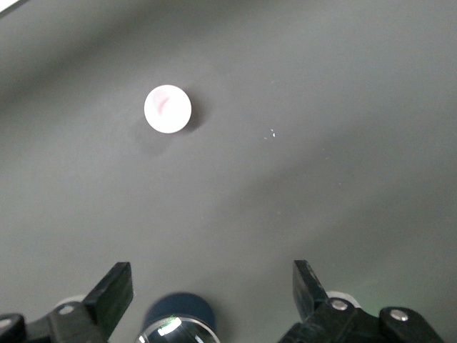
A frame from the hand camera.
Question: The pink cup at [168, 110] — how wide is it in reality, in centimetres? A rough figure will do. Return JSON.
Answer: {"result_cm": 8}

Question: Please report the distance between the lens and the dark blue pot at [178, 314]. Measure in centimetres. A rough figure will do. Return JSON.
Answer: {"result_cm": 54}

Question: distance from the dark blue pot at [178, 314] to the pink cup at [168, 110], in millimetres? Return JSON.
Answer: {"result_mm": 399}

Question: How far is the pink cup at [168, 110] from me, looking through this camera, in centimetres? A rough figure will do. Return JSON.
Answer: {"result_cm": 54}

